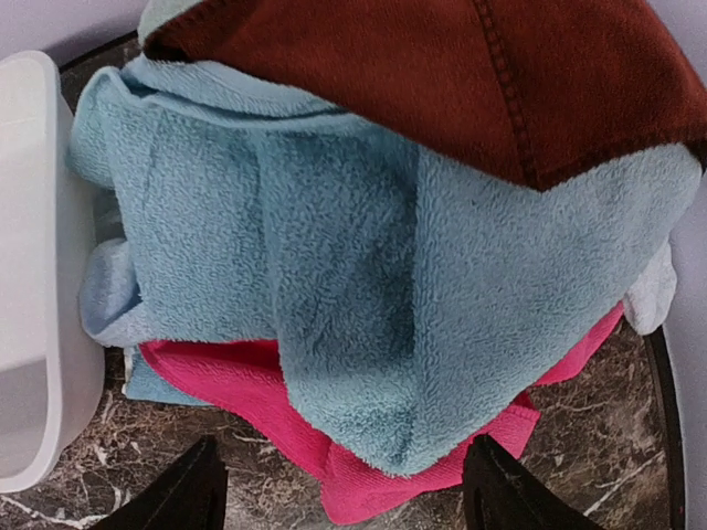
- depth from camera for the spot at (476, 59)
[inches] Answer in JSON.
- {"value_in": 3.9}
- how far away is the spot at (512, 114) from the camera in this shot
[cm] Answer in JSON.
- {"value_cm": 9.9}
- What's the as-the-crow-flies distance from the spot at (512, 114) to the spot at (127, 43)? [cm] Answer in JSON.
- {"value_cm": 32.1}
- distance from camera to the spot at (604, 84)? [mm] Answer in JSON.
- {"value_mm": 95}
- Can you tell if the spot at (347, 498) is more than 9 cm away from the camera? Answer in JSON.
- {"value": true}
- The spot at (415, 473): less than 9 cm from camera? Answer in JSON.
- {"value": false}
